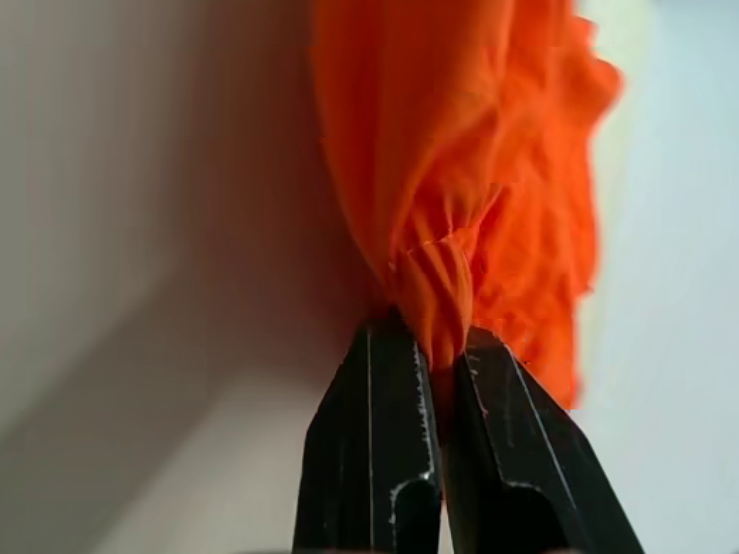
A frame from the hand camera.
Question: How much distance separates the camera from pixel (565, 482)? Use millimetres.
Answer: 59

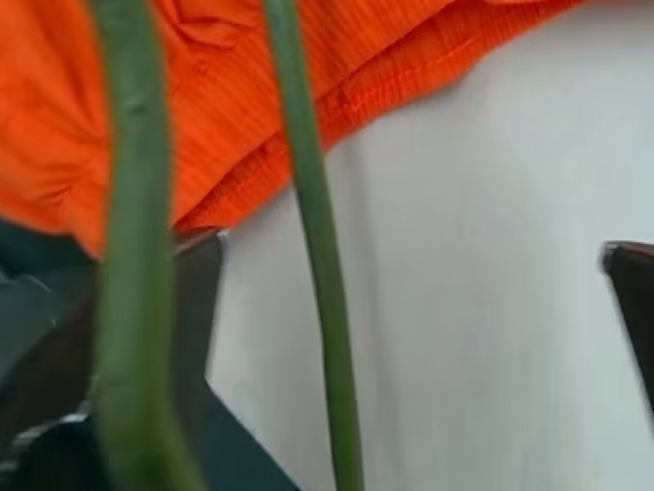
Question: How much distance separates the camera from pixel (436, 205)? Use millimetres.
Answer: 181

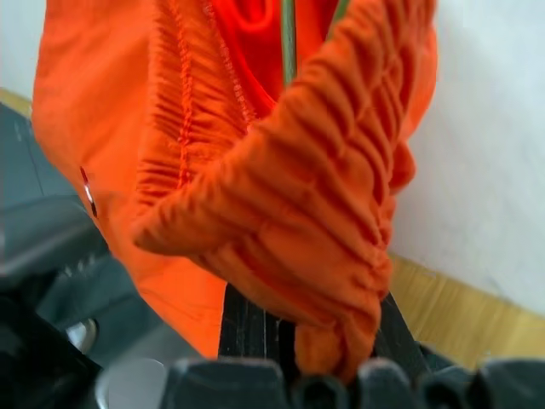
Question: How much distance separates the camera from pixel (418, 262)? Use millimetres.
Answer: 205

